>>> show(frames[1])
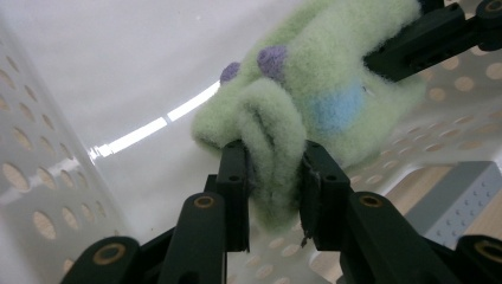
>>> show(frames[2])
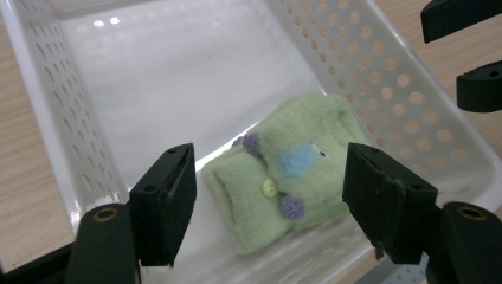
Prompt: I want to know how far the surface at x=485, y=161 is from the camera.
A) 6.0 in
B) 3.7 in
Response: A

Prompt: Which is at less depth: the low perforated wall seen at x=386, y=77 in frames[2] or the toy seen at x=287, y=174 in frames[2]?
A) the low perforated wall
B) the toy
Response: B

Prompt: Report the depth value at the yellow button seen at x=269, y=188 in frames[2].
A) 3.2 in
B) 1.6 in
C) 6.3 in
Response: C

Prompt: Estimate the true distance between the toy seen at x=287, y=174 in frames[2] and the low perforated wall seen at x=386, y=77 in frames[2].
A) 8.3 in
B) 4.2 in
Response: B

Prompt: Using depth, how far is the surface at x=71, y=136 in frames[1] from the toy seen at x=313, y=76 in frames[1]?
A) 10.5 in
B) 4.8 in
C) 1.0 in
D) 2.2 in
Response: B

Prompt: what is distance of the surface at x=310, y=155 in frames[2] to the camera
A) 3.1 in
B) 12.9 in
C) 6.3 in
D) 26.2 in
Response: C

